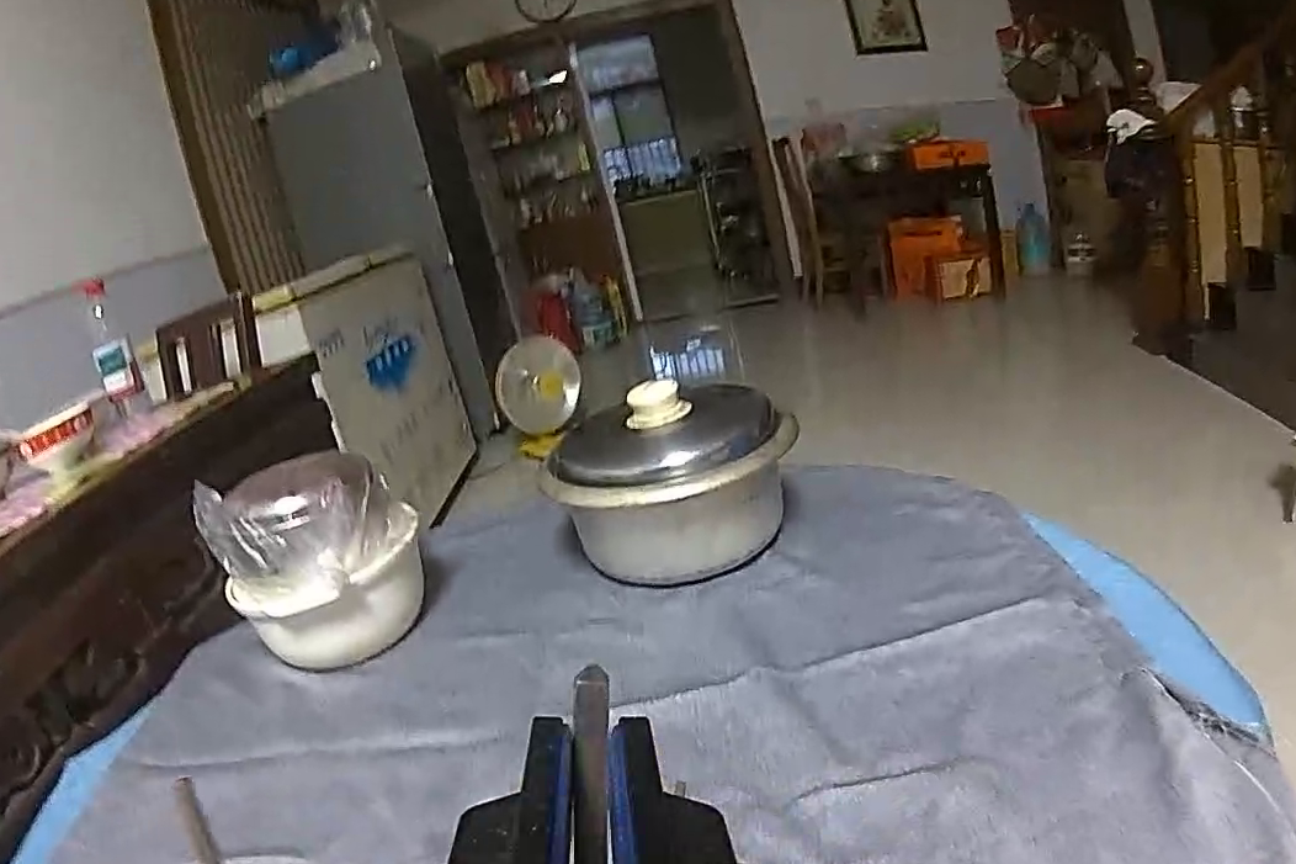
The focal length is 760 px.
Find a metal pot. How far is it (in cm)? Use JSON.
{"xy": [665, 486], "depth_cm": 54.5}
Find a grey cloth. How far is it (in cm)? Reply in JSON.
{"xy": [919, 725], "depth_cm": 39.6}
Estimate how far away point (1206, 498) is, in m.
1.454
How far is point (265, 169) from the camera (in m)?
2.659
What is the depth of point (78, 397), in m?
1.673
